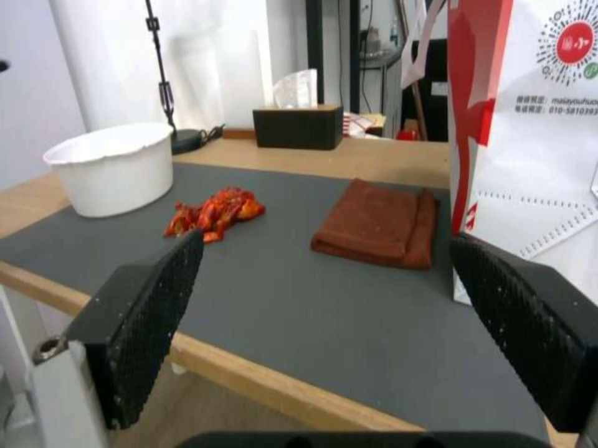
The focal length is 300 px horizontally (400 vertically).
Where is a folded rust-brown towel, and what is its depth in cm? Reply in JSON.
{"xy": [377, 224], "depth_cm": 44.5}
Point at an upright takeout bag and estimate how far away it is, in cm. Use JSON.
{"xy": [535, 144], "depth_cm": 26.0}
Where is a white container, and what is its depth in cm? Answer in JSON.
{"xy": [112, 165], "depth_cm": 53.9}
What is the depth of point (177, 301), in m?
0.097
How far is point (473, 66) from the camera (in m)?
0.294
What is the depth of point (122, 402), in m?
0.071
